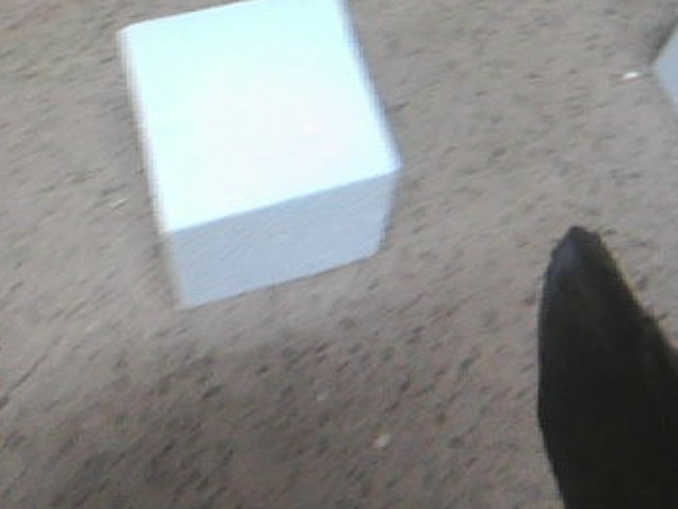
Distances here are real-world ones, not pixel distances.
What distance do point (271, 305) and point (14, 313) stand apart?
0.074m

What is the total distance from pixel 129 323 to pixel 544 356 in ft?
0.589

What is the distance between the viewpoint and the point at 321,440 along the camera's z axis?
0.267m

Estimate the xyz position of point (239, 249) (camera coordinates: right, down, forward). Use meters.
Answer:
(-0.026, -0.001, 0.248)

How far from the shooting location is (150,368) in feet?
0.888

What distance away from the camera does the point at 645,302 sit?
287 millimetres

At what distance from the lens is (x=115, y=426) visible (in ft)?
0.867

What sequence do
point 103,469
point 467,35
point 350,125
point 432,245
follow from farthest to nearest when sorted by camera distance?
point 467,35
point 432,245
point 103,469
point 350,125

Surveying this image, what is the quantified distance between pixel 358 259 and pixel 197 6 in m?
0.106

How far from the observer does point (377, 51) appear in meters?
0.314

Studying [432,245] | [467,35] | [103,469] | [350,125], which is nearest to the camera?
[350,125]

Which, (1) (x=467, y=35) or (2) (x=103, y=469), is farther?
(1) (x=467, y=35)

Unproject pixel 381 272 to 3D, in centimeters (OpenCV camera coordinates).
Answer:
(1.3, 0.5, 28.6)

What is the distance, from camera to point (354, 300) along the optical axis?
0.282 metres

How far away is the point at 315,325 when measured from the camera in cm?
27.8

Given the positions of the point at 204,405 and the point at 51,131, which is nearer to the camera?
the point at 204,405

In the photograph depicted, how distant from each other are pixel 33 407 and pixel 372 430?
9.3cm

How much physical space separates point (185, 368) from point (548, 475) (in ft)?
0.335

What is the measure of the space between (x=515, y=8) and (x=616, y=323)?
24.5cm

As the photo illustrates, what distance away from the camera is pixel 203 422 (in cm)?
26.6

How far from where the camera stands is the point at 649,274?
29.0cm

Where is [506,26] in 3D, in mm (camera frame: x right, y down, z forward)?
(57, -77, 321)
